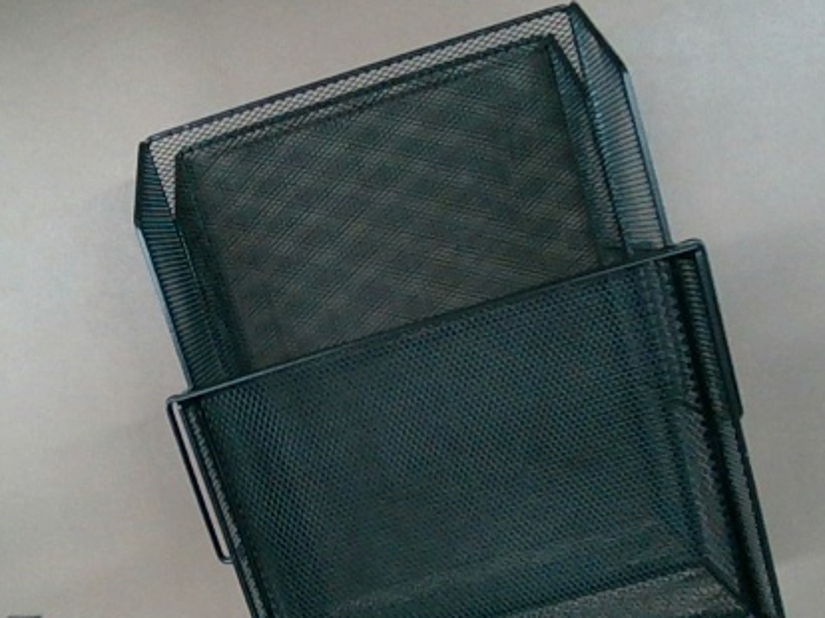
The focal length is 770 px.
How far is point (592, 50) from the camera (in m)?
0.385
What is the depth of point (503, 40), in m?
0.462
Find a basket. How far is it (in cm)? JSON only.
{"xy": [459, 411], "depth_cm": 50.8}
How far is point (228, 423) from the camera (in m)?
0.388
